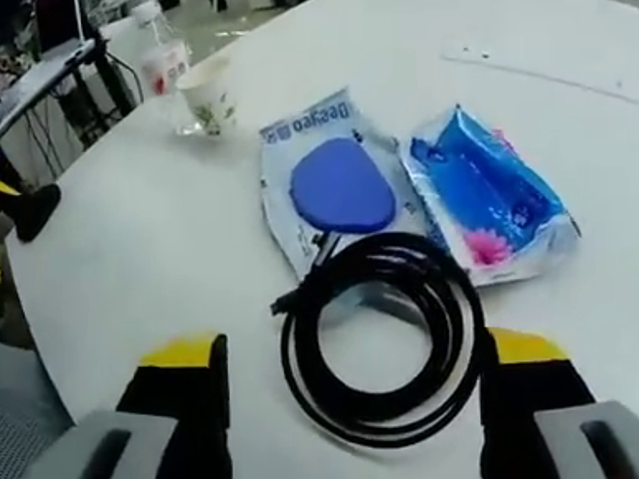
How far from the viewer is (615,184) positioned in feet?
0.72

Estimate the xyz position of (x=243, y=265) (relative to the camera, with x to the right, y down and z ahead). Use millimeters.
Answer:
(-59, 21, 267)

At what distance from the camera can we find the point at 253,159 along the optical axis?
0.35 meters

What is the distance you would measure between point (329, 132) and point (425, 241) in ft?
0.60

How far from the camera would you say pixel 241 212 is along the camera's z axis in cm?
30.3

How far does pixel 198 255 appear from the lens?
283 mm

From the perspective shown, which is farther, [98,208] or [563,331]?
[98,208]

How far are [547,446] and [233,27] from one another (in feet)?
13.70

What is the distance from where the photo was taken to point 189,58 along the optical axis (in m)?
0.36

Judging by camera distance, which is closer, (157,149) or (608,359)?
(608,359)

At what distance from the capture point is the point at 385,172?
11.07 inches

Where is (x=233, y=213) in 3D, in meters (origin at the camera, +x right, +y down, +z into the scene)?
(-0.076, -0.021, 0.304)

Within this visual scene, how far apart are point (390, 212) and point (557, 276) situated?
0.425 ft

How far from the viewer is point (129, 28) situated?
1.48m

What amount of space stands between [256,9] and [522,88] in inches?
168.64

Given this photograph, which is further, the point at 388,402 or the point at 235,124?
the point at 235,124

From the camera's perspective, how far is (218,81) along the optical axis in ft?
1.06

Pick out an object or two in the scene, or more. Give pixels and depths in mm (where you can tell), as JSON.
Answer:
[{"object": "blue lid", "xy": [332, 189], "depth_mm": 278}, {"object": "plastic bottle", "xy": [159, 61], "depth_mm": 333}, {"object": "coiled black cable", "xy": [373, 336]}, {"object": "paper cup", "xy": [207, 96], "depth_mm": 328}, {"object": "thin white strip", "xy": [539, 71], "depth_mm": 343}, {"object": "blue packet", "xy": [486, 194], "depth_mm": 221}]
